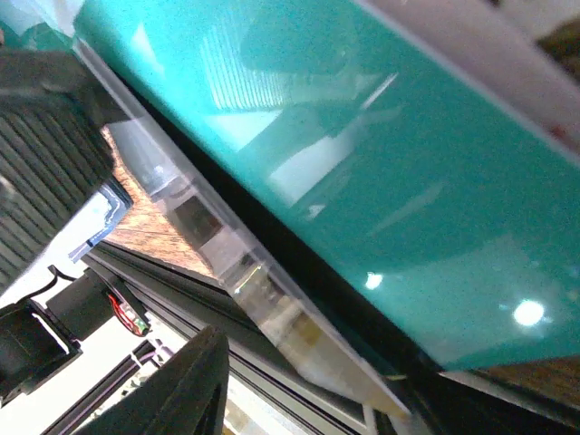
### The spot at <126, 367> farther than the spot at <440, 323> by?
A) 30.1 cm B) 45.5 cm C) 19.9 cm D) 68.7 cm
D

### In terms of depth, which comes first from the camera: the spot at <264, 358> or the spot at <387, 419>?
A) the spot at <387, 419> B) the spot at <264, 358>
A

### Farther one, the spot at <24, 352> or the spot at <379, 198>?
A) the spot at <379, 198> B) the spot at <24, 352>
B

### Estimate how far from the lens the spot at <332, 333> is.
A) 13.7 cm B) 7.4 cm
B

